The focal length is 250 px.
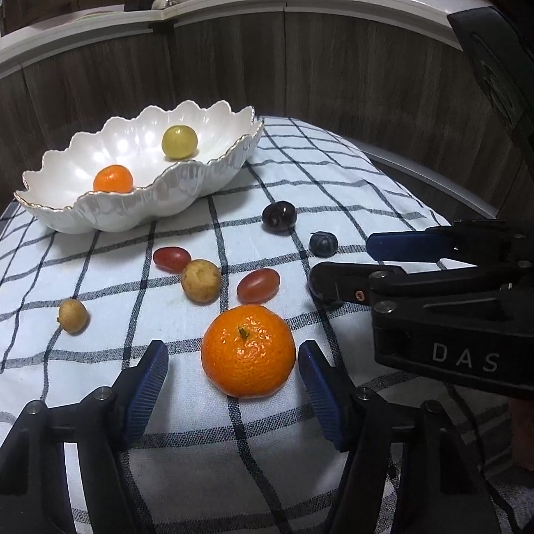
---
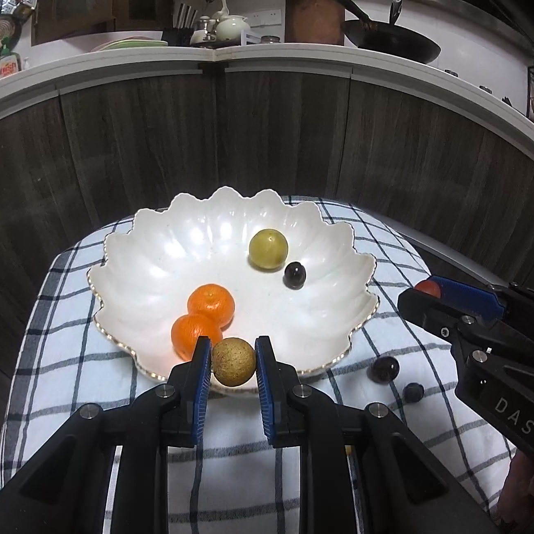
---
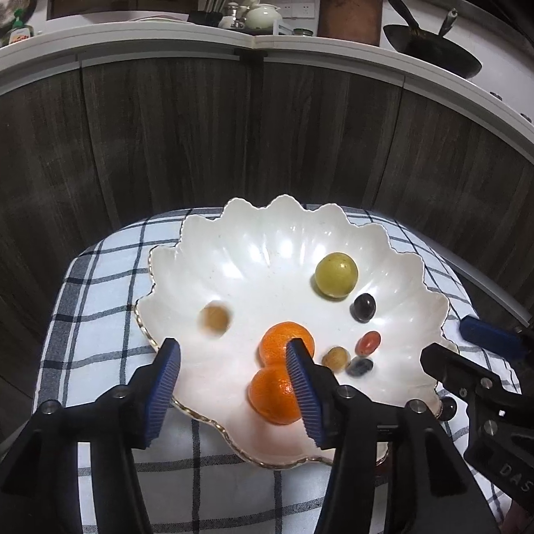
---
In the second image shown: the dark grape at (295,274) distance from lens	27.3 cm
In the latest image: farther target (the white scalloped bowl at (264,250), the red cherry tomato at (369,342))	The white scalloped bowl
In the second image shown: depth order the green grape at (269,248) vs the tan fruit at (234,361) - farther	The green grape
